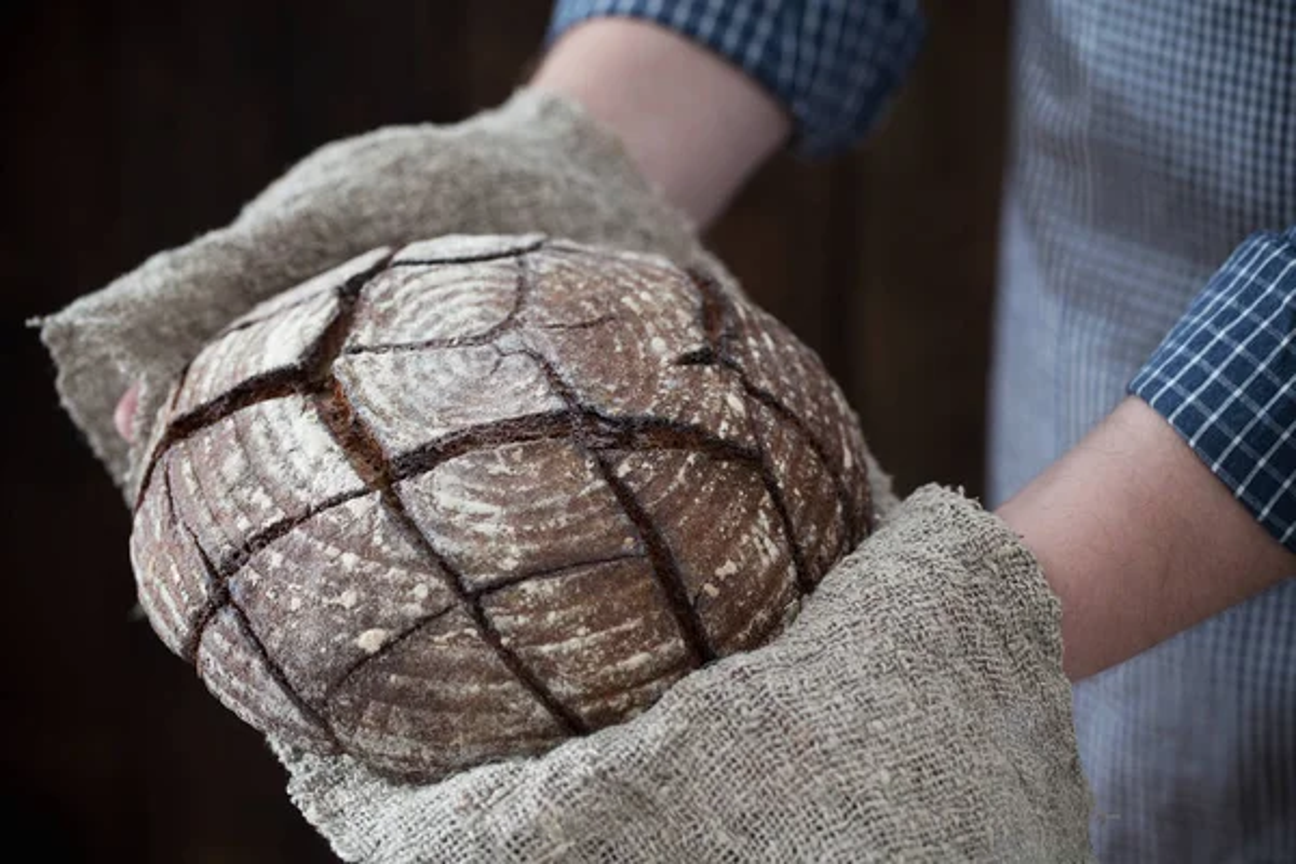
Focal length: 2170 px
**What's the camera's distance to the round rustic bread loaf located at column 489, row 495? (in inches) Answer in a sentence.**
The round rustic bread loaf located at column 489, row 495 has a depth from the camera of 27.2 inches.

**Range to pixel column 757, row 405? (in inches) Answer in a sentence.**
Pixel column 757, row 405 has a depth from the camera of 28.9 inches.

**Pixel column 595, row 597 — depth? (in inches) Answer in a sentence.**
The image puts pixel column 595, row 597 at a depth of 26.9 inches.

**I need to know which is nearer the camera, pixel column 588, row 169 or pixel column 420, row 318. Answer in a sentence.**
For pixel column 588, row 169 versus pixel column 420, row 318, closer to the camera is pixel column 420, row 318.

**How far apart are pixel column 595, row 597 and the round rustic bread loaf located at column 489, row 495 in real space, point to point? (in inches) Answer in a sentence.**
Taking depth into account, pixel column 595, row 597 and the round rustic bread loaf located at column 489, row 495 are 1.8 inches apart.

